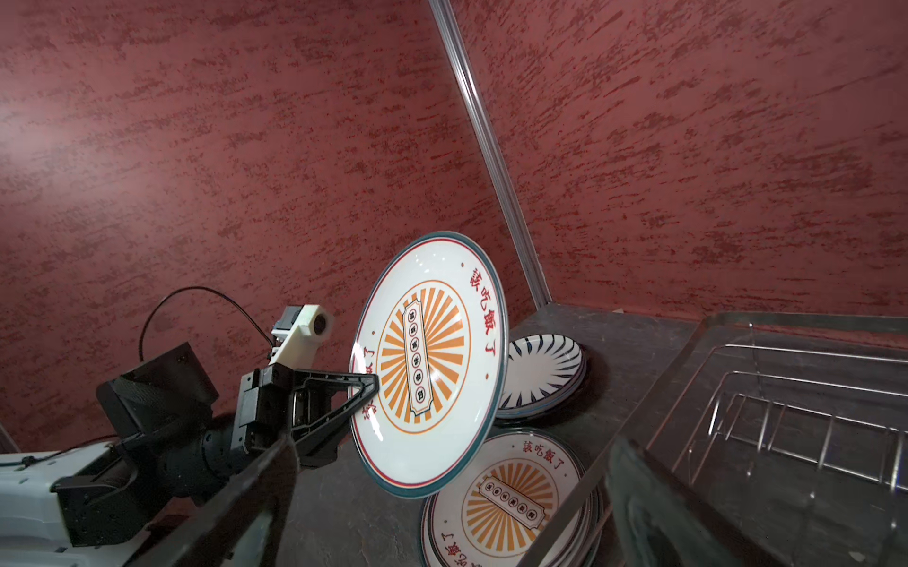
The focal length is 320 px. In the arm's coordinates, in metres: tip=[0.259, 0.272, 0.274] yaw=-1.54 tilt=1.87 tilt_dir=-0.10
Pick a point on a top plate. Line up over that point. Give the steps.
Top plate: pixel (433, 323)
Going straight down, the gripper lands: below the picture
Error right in the picture ≈ -0.012 m
Error up in the picture ≈ 0.162 m
Picture right, in the arm's axes = (cos(yaw), sin(yaw)) = (cos(-1.54), sin(-1.54)) = (0.031, -1.000)
Picture up, in the arm's axes = (-sin(yaw), cos(yaw)) = (1.000, 0.031)
Move = error right × picture right + error up × picture up = -0.012 × (0.031, -1.000) + 0.162 × (1.000, 0.031) = (0.162, 0.017) m
Goal = tip + move = (0.259, 0.272) + (0.162, 0.017) = (0.421, 0.289) m
Length of the move = √(0.162² + 0.017²) = 0.163 m
Lined up already (within 0.02 m)? 0.163 ≥ 0.02, so no
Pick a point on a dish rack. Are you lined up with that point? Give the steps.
Dish rack: pixel (771, 416)
Going straight down, the gripper lands: below the picture
Error right in the picture ≈ 0.277 m
Error up in the picture ≈ 0.230 m
Picture right, in the arm's axes = (cos(yaw), sin(yaw)) = (cos(-1.54), sin(-1.54)) = (0.031, -1.000)
Picture up, in the arm's axes = (-sin(yaw), cos(yaw)) = (1.000, 0.031)
Move = error right × picture right + error up × picture up = 0.277 × (0.031, -1.000) + 0.230 × (1.000, 0.031) = (0.239, -0.270) m
Goal = tip + move = (0.259, 0.272) + (0.239, -0.270) = (0.498, 0.002) m
Length of the move = √(0.239² + (-0.270)²) = 0.361 m
Lined up (within 0.02 m)? 0.361 ≥ 0.02, so no
